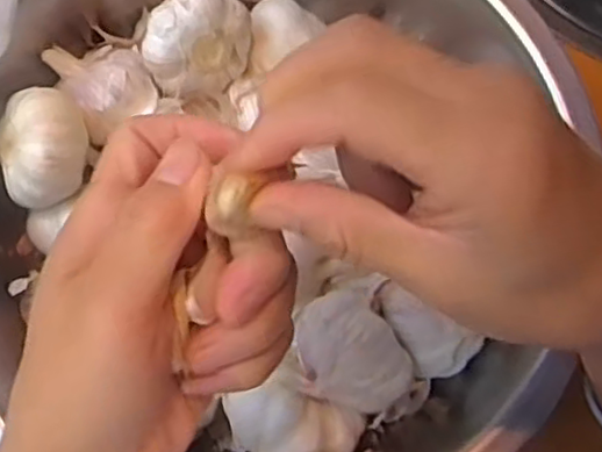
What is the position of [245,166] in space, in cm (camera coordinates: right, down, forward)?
(-1.5, -1.6, 21.2)

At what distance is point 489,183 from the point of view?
19.0 cm

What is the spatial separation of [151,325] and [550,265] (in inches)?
4.23

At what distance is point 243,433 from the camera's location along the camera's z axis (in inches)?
14.45

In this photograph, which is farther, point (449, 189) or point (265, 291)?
point (265, 291)

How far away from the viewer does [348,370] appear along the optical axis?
1.118 feet

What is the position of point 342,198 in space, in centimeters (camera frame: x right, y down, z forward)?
(1.1, -0.8, 21.7)

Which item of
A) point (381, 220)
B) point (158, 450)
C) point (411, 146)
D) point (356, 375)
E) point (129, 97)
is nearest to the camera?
point (411, 146)

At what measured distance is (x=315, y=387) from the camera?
351 mm

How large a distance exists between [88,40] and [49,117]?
0.085 meters

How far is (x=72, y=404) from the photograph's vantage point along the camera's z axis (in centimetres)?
21.6

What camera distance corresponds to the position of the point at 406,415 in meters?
0.397

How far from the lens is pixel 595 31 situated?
18.86 inches

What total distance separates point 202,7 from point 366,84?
0.197 meters

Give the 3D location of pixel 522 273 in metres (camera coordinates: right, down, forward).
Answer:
(0.057, 0.012, 0.207)

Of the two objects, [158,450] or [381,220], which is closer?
[381,220]

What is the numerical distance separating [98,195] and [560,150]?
133 millimetres

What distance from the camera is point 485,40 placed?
0.389 meters

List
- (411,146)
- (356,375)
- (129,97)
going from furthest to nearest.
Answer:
(129,97) > (356,375) > (411,146)

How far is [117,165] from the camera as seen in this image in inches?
9.55

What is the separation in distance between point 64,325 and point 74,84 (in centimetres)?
20.4

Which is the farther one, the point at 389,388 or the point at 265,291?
the point at 389,388
